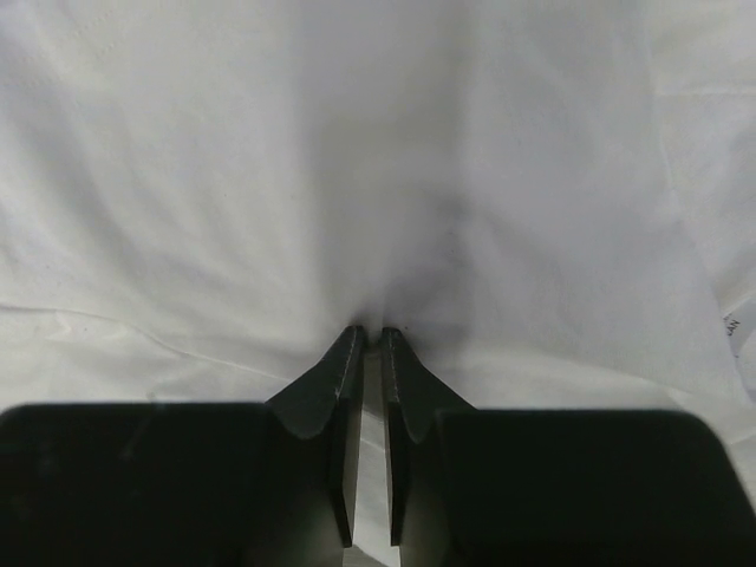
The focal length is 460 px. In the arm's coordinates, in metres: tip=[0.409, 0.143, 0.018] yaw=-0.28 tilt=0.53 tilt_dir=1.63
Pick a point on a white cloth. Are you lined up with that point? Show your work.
White cloth: at (510, 182)
Going straight down, the gripper lands at: (371, 338)
Gap right in the picture ≈ 0.038 m
Gap up in the picture ≈ 0.052 m
Picture right, in the arm's axes = (cos(yaw), sin(yaw)) = (cos(-0.28), sin(-0.28)) = (0.961, -0.276)
Picture up, in the arm's axes = (-sin(yaw), cos(yaw)) = (0.276, 0.961)
Move = gap right · picture right + gap up · picture up = 0.038 · (0.961, -0.276) + 0.052 · (0.276, 0.961) = (0.051, 0.039) m
Goal = tip + move = (0.409, 0.143) + (0.051, 0.039) = (0.460, 0.182) m
Distance to move = √(0.051² + 0.039²) = 0.064 m
Lined up (within 0.02 m)? 0.064 ≥ 0.02, so no
